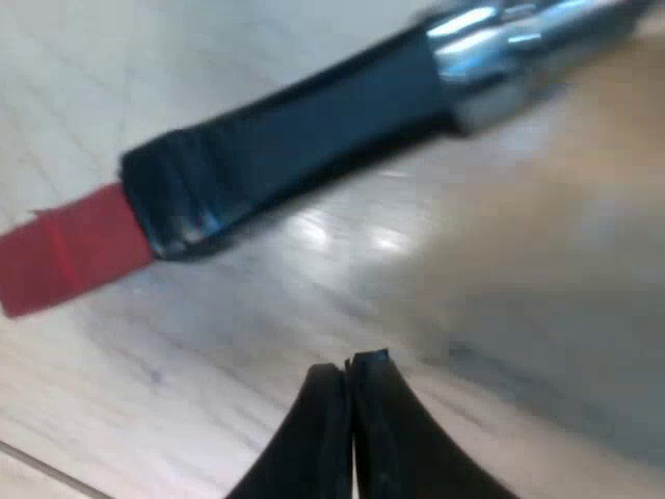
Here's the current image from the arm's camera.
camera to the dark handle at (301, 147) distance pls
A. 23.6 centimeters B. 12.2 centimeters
B
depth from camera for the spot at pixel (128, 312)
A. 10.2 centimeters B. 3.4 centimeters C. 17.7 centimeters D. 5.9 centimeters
C
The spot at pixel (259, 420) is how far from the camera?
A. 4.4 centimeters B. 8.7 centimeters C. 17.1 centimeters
C
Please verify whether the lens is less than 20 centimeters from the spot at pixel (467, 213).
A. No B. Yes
B
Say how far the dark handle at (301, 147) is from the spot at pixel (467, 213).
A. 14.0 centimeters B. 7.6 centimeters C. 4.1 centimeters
C
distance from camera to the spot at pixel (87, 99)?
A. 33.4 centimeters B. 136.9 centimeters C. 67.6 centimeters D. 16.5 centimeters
D
